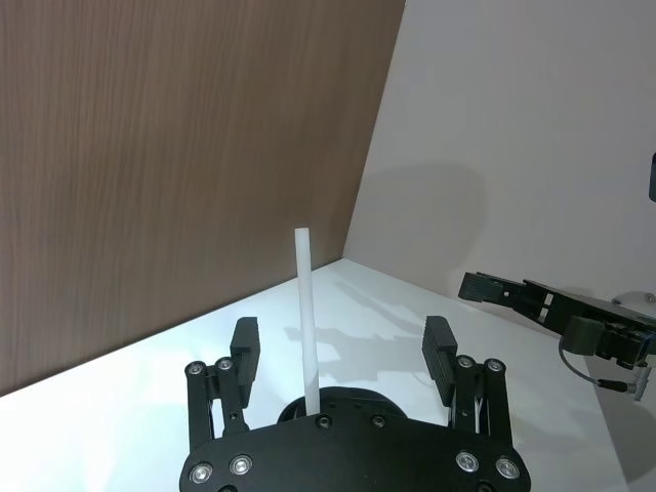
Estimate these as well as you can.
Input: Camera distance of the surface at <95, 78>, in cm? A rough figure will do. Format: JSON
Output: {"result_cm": 31}
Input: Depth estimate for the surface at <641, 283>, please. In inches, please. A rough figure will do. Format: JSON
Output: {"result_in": 27}
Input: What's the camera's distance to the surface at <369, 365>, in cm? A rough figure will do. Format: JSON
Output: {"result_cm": 51}
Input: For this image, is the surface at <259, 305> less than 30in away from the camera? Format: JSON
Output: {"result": true}
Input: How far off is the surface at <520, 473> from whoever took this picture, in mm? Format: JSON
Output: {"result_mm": 122}
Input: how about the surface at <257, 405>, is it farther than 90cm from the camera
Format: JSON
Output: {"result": false}
